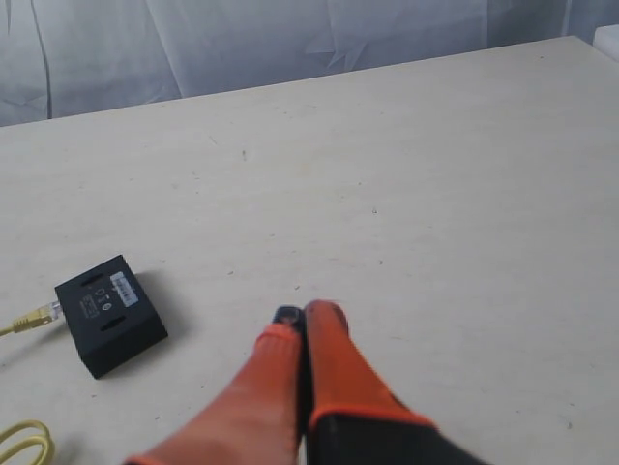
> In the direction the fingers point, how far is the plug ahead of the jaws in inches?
7.8
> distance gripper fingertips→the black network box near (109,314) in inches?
9.5
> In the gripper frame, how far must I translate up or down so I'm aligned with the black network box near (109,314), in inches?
down: 4.1
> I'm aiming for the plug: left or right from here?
left
